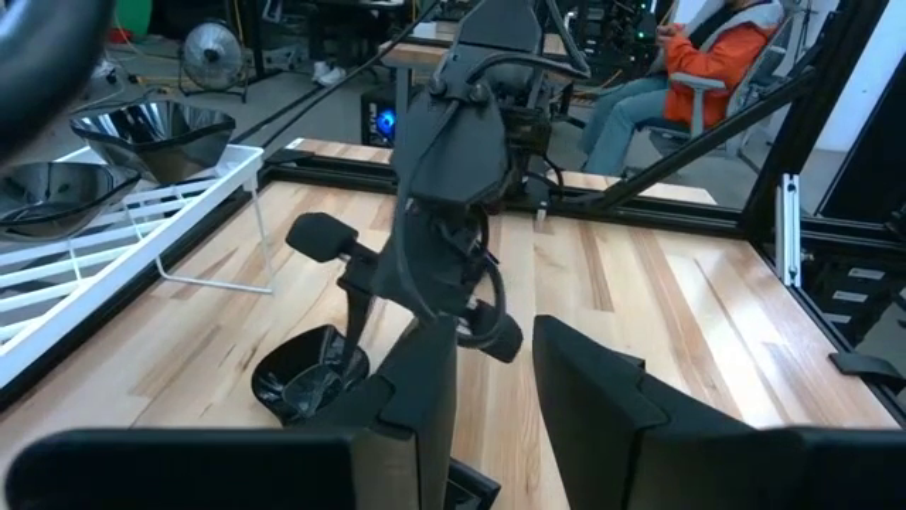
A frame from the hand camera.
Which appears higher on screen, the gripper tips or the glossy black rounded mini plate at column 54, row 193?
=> The glossy black rounded mini plate at column 54, row 193.
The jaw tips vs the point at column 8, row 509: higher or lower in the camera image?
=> Higher.
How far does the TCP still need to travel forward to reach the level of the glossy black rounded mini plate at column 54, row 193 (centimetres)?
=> ~19.9 centimetres.
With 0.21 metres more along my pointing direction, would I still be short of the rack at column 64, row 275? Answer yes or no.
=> No.
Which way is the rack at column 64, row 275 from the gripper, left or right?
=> Left.
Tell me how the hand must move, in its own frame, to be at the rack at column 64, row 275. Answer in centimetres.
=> 23.6 centimetres to the left, 4.2 centimetres down and 14.5 centimetres forward.
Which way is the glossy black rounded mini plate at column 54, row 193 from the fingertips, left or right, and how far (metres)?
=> 0.276 metres to the left.
